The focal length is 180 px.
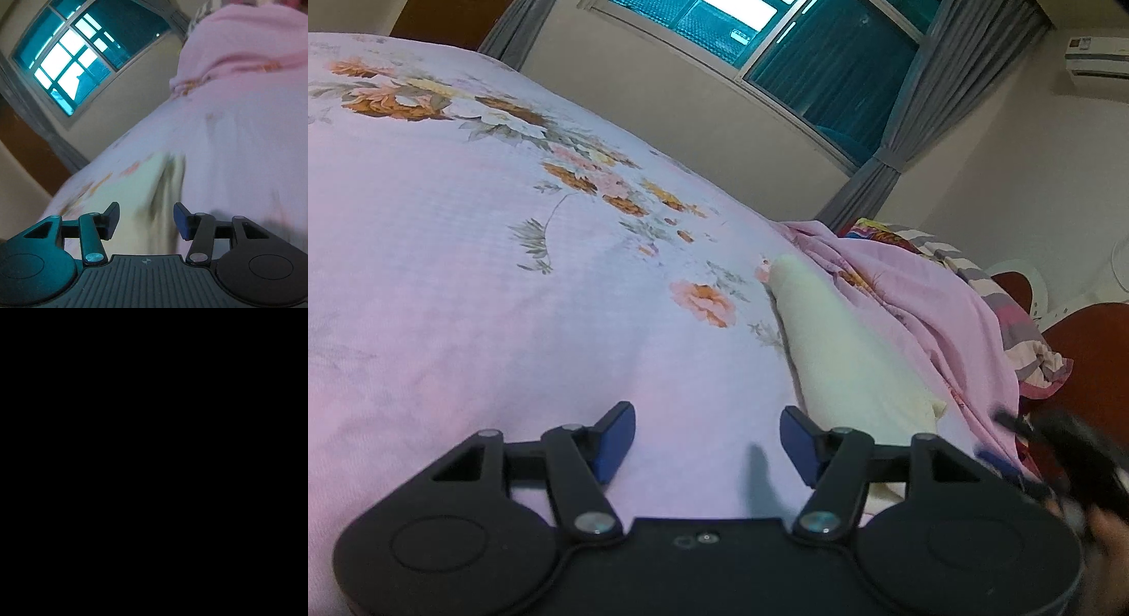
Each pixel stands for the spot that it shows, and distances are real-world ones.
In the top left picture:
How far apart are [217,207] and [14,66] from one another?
8.875 ft

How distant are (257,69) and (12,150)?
3.11m

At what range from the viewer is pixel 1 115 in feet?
6.27

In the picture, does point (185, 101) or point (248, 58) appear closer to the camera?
point (248, 58)

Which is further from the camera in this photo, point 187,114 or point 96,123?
point 96,123

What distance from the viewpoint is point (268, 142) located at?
190 millimetres

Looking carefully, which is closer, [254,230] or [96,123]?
[254,230]

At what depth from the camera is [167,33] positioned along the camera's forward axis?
138.2 centimetres

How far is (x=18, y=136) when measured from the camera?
2026 millimetres

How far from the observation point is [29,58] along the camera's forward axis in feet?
5.41

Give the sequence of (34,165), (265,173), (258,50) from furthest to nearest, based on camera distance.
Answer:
1. (34,165)
2. (258,50)
3. (265,173)

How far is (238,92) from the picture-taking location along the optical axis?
1.093ft

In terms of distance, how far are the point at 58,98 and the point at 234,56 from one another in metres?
2.08

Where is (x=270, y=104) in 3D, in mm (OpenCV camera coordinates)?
(192, -84, 236)

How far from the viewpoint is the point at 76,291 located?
3.5cm

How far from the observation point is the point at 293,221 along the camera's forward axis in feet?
0.34

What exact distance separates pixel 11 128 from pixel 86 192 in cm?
238.1

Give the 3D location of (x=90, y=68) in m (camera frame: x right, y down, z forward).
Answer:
(-0.673, -0.941, 1.688)

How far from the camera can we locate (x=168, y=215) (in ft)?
0.72

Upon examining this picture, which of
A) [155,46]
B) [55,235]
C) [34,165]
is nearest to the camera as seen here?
[55,235]

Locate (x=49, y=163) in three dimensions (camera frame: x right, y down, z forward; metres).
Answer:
(-1.452, 0.109, 2.150)

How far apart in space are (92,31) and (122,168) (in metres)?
1.77

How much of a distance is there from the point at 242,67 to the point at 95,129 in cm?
175.4
